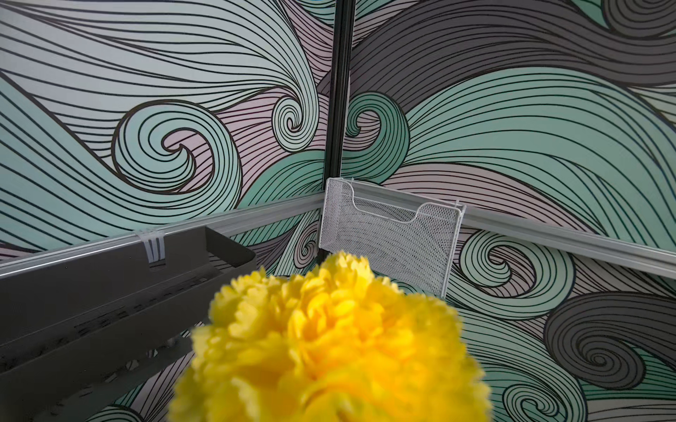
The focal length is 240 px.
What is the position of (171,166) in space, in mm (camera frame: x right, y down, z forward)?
(-210, -59, 307)

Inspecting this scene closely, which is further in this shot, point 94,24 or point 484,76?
point 484,76

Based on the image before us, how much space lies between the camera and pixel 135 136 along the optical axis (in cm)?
27.0

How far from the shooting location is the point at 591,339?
388mm

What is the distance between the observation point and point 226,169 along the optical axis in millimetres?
370

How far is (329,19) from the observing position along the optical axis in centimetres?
45.8

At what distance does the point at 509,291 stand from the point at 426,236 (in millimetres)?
191

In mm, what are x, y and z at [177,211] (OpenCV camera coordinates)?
(-215, -5, 327)

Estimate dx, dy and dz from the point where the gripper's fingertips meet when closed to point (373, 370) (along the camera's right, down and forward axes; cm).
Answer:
(0.9, -1.6, -3.9)

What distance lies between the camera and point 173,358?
0.698 feet

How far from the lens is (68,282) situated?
22.7cm

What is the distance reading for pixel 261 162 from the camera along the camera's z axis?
0.42m

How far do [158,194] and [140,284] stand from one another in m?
0.10

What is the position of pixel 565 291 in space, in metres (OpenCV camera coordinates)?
(0.387, 0.119, 0.393)

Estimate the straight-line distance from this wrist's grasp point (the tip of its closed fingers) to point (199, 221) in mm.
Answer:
311

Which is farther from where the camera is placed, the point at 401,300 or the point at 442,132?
the point at 442,132

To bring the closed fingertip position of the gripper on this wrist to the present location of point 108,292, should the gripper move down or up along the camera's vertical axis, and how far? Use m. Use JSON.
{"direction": "down", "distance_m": 0.027}

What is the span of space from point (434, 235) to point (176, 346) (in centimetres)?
38.2

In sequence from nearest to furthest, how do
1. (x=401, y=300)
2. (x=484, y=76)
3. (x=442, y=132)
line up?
(x=401, y=300) < (x=484, y=76) < (x=442, y=132)

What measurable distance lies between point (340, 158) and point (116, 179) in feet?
1.35

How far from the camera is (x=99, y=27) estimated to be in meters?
0.23

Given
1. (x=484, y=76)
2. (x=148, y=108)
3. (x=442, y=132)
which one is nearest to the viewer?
(x=148, y=108)

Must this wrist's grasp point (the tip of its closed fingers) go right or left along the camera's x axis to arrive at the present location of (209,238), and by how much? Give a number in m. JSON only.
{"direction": "left", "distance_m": 0.172}

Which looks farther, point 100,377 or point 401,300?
point 100,377

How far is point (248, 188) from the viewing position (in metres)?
0.41

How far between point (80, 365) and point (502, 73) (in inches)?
22.48

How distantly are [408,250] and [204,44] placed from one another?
16.81 inches
